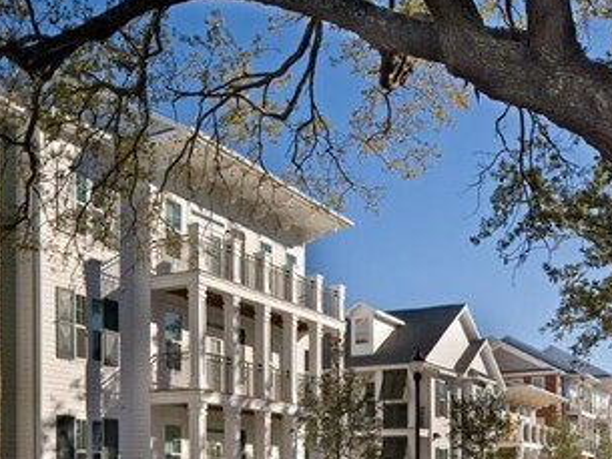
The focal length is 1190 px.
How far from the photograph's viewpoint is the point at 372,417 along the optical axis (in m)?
34.5

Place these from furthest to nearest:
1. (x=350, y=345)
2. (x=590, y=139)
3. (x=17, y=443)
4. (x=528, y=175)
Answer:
(x=350, y=345) → (x=17, y=443) → (x=528, y=175) → (x=590, y=139)

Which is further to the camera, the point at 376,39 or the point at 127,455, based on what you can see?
the point at 127,455

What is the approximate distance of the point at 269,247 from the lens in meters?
40.9

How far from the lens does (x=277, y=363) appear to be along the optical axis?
41067mm

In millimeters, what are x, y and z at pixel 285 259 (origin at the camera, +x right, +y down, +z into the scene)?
(-720, 1067, 42081)

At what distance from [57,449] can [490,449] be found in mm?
22101

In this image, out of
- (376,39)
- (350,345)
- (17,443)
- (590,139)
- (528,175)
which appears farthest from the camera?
(350,345)

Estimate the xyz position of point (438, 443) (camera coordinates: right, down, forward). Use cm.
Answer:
(633, 1030, 5740)

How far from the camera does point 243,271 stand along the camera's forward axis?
122ft

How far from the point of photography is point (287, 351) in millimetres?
39427

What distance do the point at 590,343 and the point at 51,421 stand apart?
43.0 feet

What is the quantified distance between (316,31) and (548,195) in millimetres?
4070

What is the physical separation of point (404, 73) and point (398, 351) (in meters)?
46.5

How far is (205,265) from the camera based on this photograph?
34.6 meters

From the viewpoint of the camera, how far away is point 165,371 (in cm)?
3424

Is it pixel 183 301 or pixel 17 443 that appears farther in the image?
pixel 183 301

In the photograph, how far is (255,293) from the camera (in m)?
37.0

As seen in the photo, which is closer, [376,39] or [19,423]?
[376,39]

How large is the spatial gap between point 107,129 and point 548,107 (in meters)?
8.26

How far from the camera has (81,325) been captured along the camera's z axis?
31001mm

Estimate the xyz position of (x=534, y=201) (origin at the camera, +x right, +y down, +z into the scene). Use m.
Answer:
(2.81, -0.35, 14.82)

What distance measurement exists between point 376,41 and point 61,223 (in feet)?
29.0
